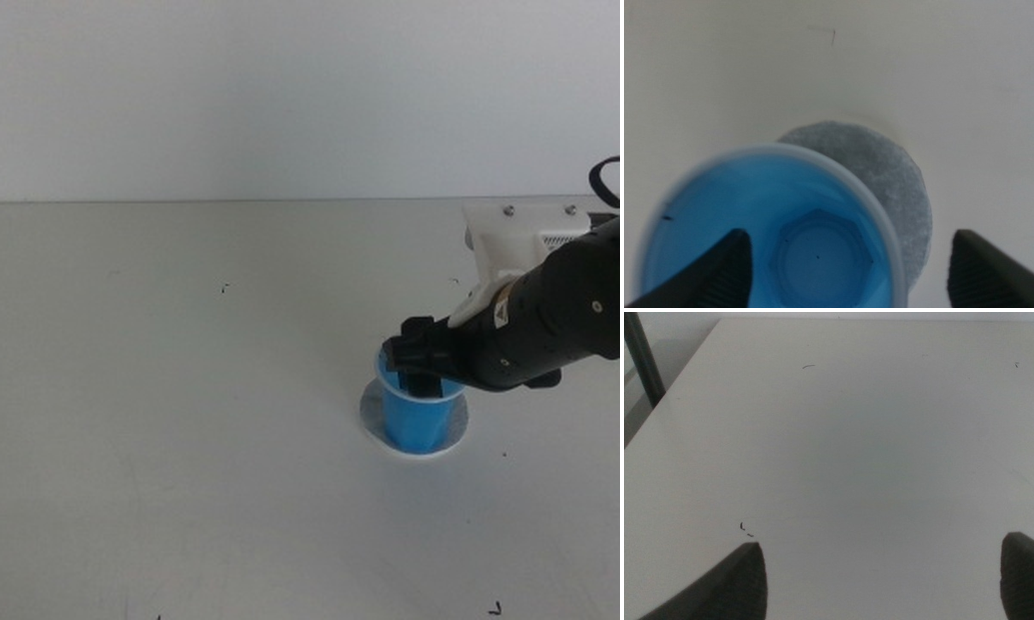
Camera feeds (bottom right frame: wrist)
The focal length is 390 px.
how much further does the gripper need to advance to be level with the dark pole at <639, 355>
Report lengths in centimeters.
29.8 cm
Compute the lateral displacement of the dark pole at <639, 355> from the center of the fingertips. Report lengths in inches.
left: 9.3 in
